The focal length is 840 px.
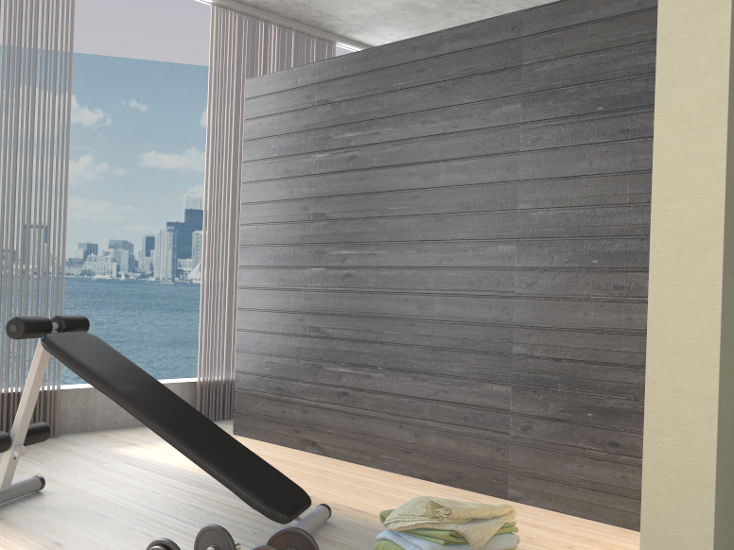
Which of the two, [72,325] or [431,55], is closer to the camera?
[72,325]

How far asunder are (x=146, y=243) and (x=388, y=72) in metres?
30.2

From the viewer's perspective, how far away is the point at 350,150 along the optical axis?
4412 mm

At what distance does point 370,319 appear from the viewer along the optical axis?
4260mm

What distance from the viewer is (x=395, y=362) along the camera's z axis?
4.13 m

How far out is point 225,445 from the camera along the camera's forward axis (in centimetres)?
308

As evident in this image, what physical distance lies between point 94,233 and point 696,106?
32.5 meters

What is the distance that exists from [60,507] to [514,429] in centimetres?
189

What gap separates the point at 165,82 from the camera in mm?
33424

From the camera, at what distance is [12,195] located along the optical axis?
4.53m

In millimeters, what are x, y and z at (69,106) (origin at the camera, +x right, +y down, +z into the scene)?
(-1687, -957, 4757)

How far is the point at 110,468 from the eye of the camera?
13.0ft

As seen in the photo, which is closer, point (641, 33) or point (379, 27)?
point (641, 33)

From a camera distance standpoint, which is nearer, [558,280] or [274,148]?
[558,280]

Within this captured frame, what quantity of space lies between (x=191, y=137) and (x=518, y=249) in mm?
31463

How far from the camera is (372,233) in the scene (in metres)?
4.28

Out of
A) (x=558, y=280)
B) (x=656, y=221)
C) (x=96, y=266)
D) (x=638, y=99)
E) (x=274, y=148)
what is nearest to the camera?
(x=656, y=221)

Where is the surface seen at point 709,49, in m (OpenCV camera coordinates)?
(0.90, -0.59, 2.21)

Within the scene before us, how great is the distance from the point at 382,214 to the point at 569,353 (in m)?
1.25

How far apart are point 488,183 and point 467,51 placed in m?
0.64

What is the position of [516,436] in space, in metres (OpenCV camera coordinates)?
(0.65, 0.70, 3.62)

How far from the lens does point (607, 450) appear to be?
131 inches

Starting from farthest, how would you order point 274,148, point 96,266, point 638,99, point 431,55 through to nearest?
point 96,266 > point 274,148 > point 431,55 > point 638,99
